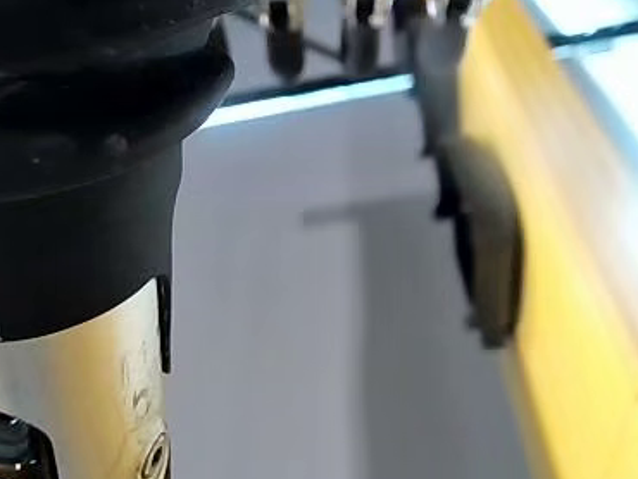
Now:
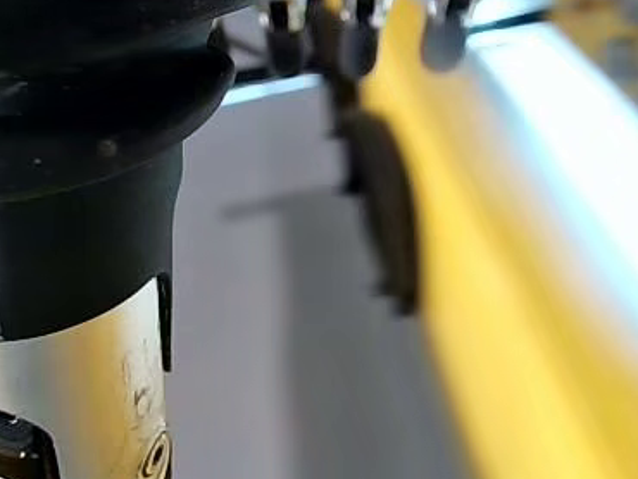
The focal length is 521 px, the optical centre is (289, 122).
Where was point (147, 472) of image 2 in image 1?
on the gripper
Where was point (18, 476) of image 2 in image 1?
on the gripper
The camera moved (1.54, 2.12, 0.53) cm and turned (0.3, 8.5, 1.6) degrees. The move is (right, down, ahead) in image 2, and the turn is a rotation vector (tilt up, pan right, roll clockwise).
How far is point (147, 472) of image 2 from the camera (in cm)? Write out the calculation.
Same point in image 1: it moves with the camera, so can't triangulate
Depth by eye ≈ 9.4 cm
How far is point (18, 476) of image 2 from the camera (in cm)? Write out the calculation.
Same point in image 1: it moves with the camera, so can't triangulate
Depth by eye ≈ 7.7 cm
